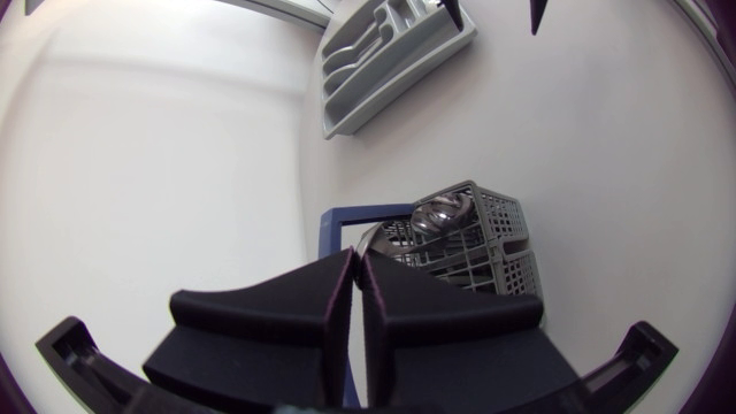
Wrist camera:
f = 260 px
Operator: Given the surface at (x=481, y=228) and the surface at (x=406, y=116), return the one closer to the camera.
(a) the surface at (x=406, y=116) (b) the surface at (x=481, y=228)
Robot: b
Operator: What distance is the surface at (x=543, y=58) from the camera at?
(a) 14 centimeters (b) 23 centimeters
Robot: b
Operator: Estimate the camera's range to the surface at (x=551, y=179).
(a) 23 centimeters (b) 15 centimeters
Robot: a
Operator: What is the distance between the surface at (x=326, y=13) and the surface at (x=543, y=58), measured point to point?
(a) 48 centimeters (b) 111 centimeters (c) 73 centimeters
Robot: b
